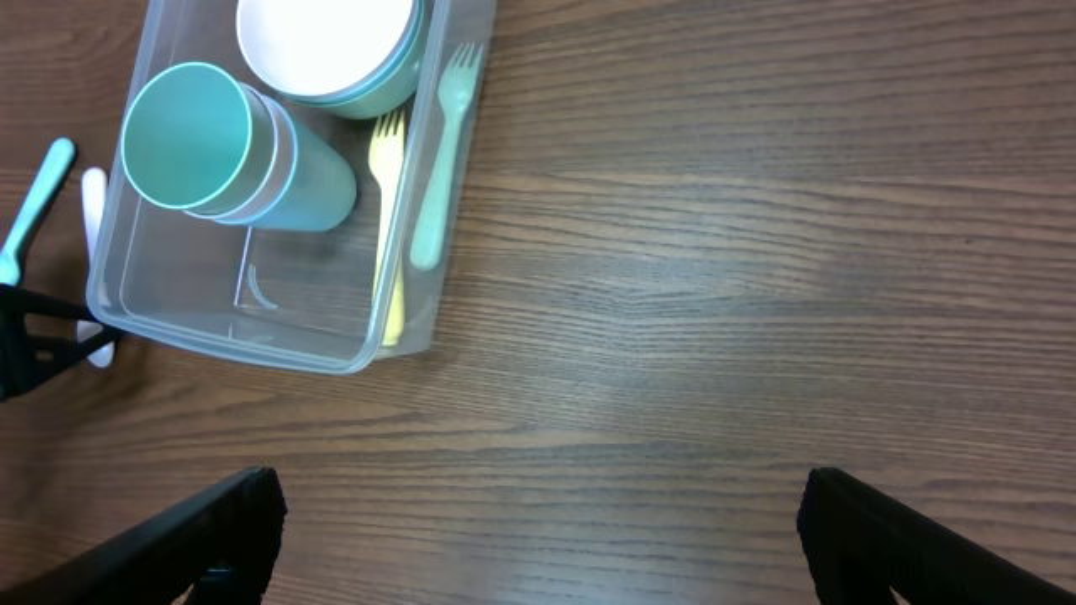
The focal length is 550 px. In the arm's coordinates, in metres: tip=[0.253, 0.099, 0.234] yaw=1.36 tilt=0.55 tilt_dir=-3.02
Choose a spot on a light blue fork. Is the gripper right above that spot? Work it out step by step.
Light blue fork: at (458, 86)
Where the gripper would land: (613, 393)
Error right in the picture ≈ -0.085 m
Error up in the picture ≈ 0.177 m
Picture right, in the arm's axes = (cos(yaw), sin(yaw)) = (cos(1.36), sin(1.36)) = (0.209, 0.978)
Picture up, in the arm's axes = (-sin(yaw), cos(yaw)) = (-0.978, 0.209)
Move = error right × picture right + error up × picture up = -0.085 × (0.209, 0.978) + 0.177 × (-0.978, 0.209) = (-0.191, -0.046) m
Goal = tip + move = (0.253, 0.099) + (-0.191, -0.046) = (0.062, 0.053) m
Distance to move = √((-0.191)² + (-0.046)²) = 0.196 m
Lined up (within 0.02 m)? 0.196 ≥ 0.02, so no
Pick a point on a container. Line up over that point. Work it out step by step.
Container: at (247, 294)
Where the gripper would land: (613, 393)
Error right in the picture ≈ -0.265 m
Error up in the picture ≈ 0.065 m
Picture right, in the arm's axes = (cos(yaw), sin(yaw)) = (cos(1.36), sin(1.36)) = (0.209, 0.978)
Picture up, in the arm's axes = (-sin(yaw), cos(yaw)) = (-0.978, 0.209)
Move = error right × picture right + error up × picture up = -0.265 × (0.209, 0.978) + 0.065 × (-0.978, 0.209) = (-0.119, -0.246) m
Goal = tip + move = (0.253, 0.099) + (-0.119, -0.246) = (0.134, -0.147) m
Distance to move = √((-0.119)² + (-0.246)²) = 0.273 m
Lined up before moving (within 0.02 m)? 0.273 ≥ 0.02, so no
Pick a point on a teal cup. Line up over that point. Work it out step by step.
Teal cup: at (195, 136)
Where the gripper would land: (613, 393)
Error right in the picture ≈ -0.228 m
Error up in the picture ≈ 0.145 m
Picture right, in the arm's axes = (cos(yaw), sin(yaw)) = (cos(1.36), sin(1.36)) = (0.209, 0.978)
Picture up, in the arm's axes = (-sin(yaw), cos(yaw)) = (-0.978, 0.209)
Move = error right × picture right + error up × picture up = -0.228 × (0.209, 0.978) + 0.145 × (-0.978, 0.209) = (-0.189, -0.193) m
Goal = tip + move = (0.253, 0.099) + (-0.189, -0.193) = (0.064, -0.094) m
Distance to move = √((-0.189)² + (-0.193)²) = 0.270 m
Lined up before moving (within 0.02 m)? 0.270 ≥ 0.02, so no
